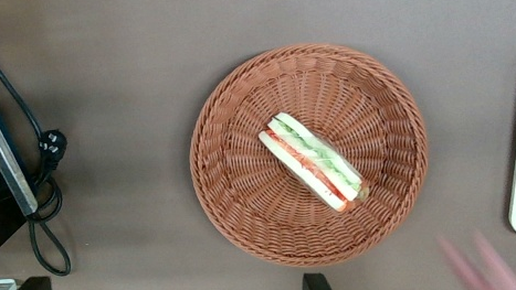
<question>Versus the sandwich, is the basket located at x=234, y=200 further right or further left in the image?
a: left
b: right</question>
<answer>a</answer>
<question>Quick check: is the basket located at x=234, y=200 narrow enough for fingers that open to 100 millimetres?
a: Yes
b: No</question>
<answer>b</answer>
